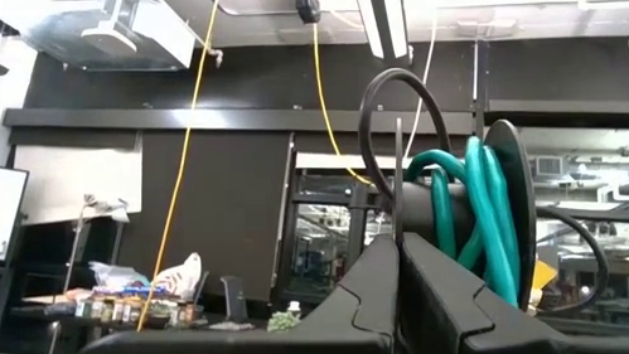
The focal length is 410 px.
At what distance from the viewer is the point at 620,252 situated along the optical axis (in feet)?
10.30

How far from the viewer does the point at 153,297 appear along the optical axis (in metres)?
2.26

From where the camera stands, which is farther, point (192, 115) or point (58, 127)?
point (58, 127)

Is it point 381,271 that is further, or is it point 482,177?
point 482,177

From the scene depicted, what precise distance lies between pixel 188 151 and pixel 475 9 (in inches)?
108.77

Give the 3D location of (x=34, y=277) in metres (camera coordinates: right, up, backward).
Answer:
(-2.579, -0.936, -3.962)

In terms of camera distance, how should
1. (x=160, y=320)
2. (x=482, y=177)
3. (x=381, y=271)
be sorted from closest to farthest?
(x=381, y=271) < (x=482, y=177) < (x=160, y=320)

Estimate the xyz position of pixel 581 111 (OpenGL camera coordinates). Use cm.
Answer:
(223.7, 55.0, -321.9)

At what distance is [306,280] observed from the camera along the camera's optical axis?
137.91 inches

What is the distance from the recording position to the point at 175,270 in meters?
3.34

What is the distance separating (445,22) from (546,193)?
172.7cm

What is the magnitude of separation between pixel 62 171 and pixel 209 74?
1.65 metres

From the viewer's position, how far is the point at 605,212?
10.512ft

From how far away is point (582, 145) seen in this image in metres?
3.32

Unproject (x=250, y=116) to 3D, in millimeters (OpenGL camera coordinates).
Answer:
(-556, 530, -3650)

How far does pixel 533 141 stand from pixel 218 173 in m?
2.78

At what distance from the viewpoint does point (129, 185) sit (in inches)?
150.15

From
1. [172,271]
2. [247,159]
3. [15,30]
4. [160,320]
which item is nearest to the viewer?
[160,320]

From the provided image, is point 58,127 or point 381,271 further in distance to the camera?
point 58,127

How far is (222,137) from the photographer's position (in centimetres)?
370.8

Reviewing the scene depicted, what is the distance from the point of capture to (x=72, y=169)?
398.8 centimetres

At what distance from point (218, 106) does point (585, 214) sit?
3.35 meters

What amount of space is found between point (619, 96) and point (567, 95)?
41.6cm
